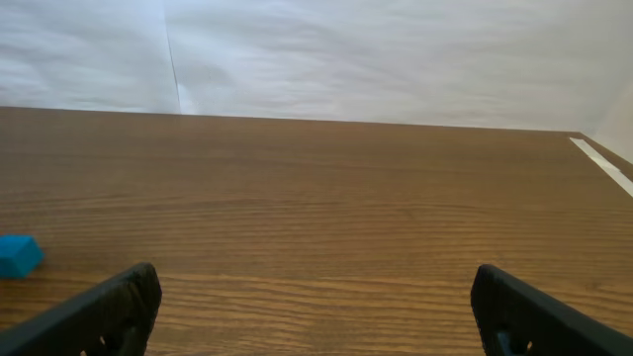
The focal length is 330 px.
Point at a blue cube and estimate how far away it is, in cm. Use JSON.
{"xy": [21, 252], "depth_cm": 28.9}
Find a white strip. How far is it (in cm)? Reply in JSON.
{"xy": [609, 168], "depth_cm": 54.4}
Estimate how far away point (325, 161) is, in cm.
50.6
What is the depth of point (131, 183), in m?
0.43
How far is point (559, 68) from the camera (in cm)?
58.7
